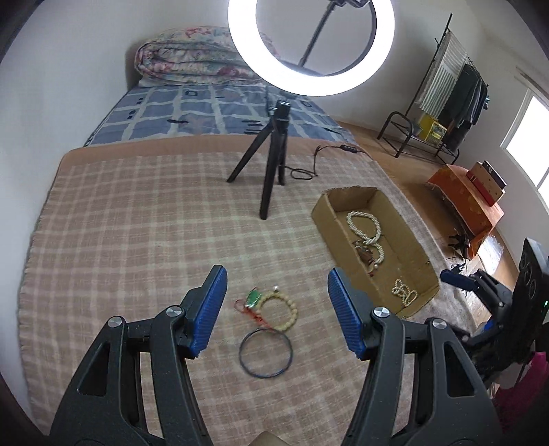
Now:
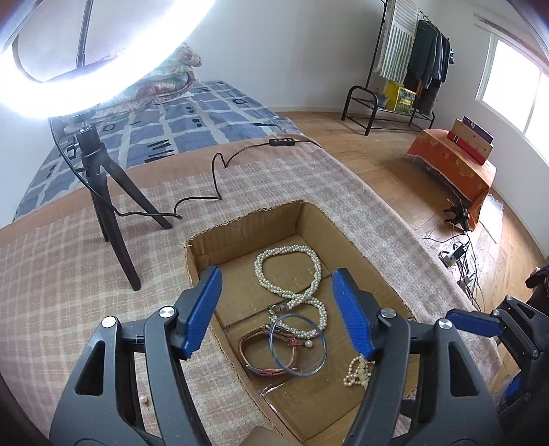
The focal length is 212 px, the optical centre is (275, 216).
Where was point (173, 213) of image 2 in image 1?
[291, 175]
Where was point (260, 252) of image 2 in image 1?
[349, 212]
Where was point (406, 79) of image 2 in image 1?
[441, 115]
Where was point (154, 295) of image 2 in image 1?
[283, 223]
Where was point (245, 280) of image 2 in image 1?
[341, 224]
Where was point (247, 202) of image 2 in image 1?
[334, 183]
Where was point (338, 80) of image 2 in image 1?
[381, 102]
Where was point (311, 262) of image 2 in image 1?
[374, 225]
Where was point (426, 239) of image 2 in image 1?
hidden
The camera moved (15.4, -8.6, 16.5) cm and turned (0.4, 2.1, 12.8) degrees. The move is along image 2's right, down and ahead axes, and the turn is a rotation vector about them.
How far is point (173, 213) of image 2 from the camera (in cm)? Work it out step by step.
In image 1: (291, 175)
Lens distortion: too large to triangulate
Depth by eye ≈ 30.6 cm
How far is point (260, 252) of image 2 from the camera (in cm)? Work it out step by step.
In image 1: (349, 212)
Lens distortion: small
Without the rotation = (349, 212) rotated by (-0.4, -2.1, -12.8) degrees = (338, 198)
Shift in x = 338 - 260 = 78 px
Pixels from centre = 338 - 275 = 63 px
Depth = (focal length * move right - pixels from centre * move ahead) / shift = (212 * 15.4 - 63 * 16.5) / 78 = (3264.8 - 1039.5) / 78 = 2225.3 / 78 = 28.5 cm
